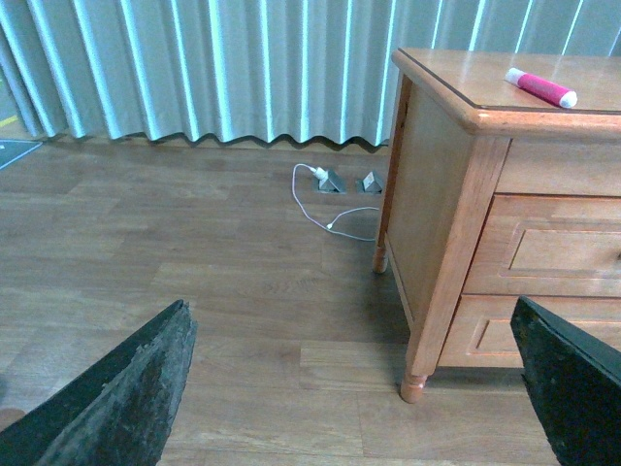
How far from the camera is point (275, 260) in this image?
103.1 cm

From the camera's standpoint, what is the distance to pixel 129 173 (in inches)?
58.01

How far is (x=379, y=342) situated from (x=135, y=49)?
4.589ft

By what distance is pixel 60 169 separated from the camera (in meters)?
1.497

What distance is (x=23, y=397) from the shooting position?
0.678 metres

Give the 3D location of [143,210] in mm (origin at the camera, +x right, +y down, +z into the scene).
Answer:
(-536, -91, 1238)

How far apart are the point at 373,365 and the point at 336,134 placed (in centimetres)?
116.7

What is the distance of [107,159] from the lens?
158.0 cm

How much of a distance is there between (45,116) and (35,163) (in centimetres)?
23.0

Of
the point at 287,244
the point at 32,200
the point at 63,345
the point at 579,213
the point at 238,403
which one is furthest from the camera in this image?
the point at 32,200

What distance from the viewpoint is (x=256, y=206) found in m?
1.273

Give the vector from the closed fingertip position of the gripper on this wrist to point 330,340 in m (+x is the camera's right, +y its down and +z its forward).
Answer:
(0.033, 0.190, 0.704)

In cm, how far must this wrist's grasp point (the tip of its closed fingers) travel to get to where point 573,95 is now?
40.3

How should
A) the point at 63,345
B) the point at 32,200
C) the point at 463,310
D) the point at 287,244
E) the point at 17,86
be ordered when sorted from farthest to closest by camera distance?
the point at 17,86
the point at 32,200
the point at 287,244
the point at 63,345
the point at 463,310

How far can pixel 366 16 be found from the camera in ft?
4.690

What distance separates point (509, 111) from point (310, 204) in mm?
940

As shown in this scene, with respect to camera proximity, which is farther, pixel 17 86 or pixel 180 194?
pixel 17 86

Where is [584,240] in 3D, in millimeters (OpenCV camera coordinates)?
(336, 2, 469)

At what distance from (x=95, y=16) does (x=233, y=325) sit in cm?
132.1

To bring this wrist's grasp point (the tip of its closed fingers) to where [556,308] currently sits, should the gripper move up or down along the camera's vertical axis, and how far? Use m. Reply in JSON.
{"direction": "down", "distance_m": 0.075}

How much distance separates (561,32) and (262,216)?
1.306 m

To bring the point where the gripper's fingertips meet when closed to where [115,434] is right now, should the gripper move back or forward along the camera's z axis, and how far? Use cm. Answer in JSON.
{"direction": "back", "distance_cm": 3.1}

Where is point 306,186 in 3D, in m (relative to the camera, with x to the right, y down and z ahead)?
(-0.015, -0.186, 1.402)

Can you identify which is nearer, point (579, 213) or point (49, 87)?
point (579, 213)

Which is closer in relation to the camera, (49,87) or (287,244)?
(287,244)

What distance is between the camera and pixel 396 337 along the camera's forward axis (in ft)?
2.665

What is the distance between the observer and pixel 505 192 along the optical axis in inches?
17.07
